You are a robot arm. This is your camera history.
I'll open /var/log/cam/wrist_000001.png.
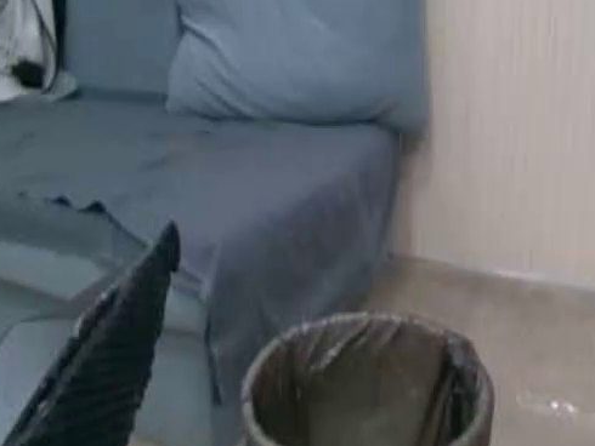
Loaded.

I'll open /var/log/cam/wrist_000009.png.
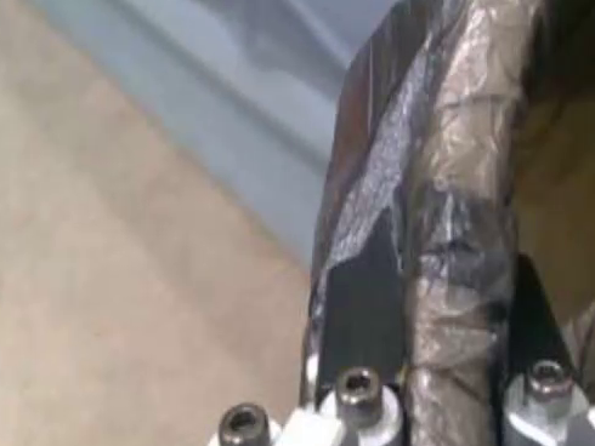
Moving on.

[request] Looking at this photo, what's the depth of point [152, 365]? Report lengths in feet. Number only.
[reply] 2.1
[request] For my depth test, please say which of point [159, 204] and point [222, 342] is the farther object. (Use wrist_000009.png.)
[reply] point [159, 204]
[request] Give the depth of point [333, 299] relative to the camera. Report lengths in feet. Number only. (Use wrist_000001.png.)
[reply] 3.7
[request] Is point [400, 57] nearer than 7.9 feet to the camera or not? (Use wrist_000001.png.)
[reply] Yes
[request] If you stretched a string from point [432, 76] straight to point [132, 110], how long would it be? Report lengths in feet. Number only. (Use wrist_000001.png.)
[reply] 2.5
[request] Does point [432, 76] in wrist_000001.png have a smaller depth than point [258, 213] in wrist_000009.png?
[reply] No
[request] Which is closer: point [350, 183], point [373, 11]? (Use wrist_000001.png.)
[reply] point [350, 183]
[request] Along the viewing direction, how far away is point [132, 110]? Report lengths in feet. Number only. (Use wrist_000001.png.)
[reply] 5.1
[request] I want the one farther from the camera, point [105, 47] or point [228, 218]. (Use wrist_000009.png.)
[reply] point [105, 47]
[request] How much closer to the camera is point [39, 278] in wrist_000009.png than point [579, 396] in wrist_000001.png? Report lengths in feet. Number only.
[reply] 1.1
